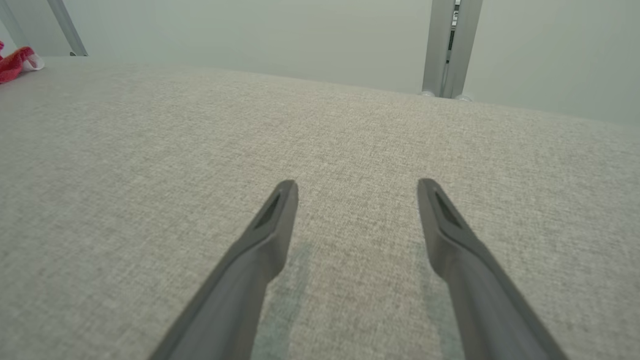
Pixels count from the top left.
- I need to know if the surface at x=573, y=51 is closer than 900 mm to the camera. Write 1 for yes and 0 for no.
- 1
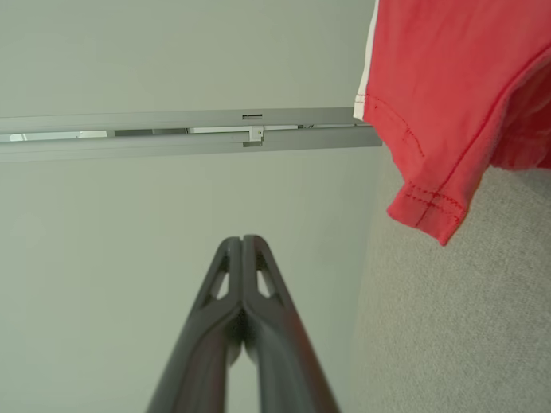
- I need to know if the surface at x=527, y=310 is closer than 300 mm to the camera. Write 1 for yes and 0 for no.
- 1
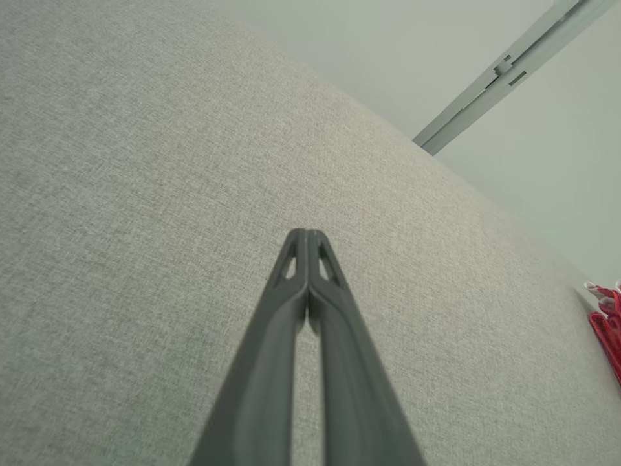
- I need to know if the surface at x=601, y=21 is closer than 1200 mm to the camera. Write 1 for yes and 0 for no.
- 1
